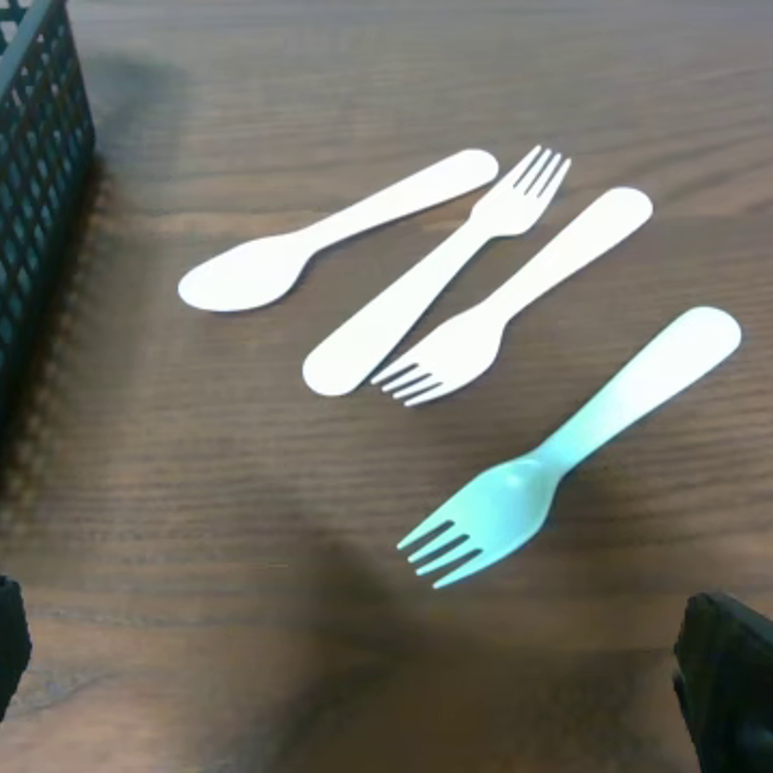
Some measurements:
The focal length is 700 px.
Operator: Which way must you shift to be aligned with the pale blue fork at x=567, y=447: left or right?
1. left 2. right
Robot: 2
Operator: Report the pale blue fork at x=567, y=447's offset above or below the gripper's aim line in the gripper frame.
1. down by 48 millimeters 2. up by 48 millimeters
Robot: 1
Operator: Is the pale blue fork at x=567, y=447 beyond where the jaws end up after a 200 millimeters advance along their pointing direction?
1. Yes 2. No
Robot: 2
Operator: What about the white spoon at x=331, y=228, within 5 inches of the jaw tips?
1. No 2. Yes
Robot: 1
